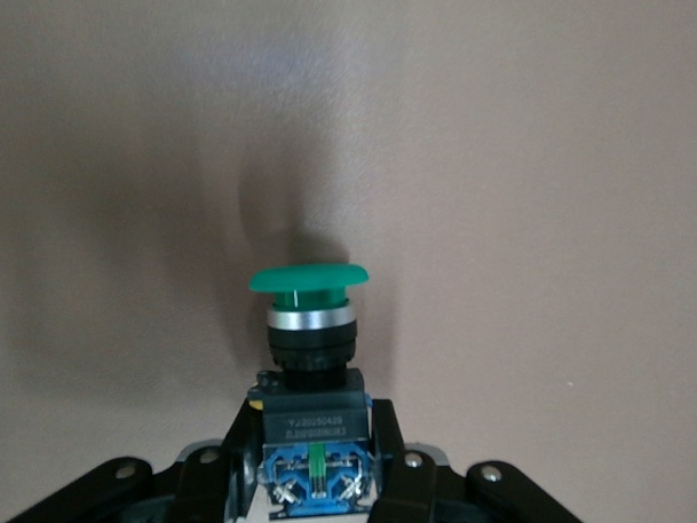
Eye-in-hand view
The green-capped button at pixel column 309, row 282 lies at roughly 133 mm from the camera.
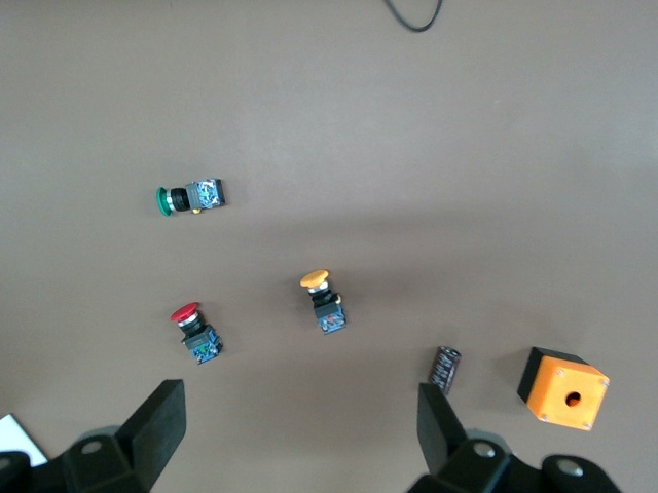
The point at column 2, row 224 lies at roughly 535 mm from the camera.
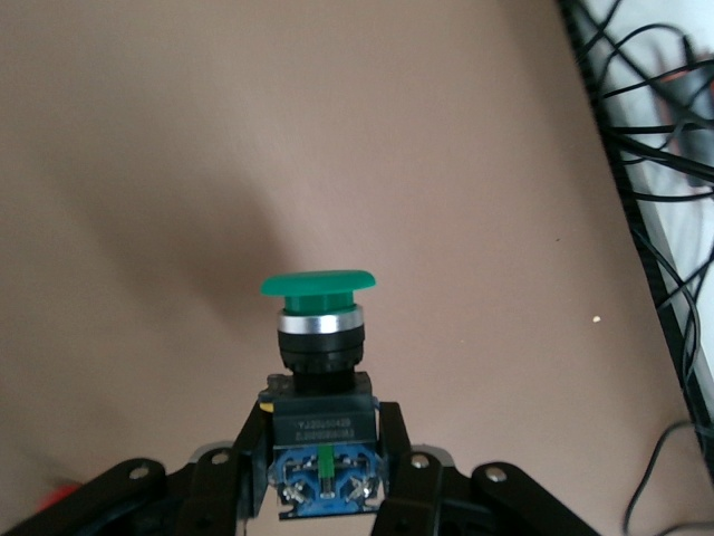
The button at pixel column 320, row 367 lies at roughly 136 mm from the camera.
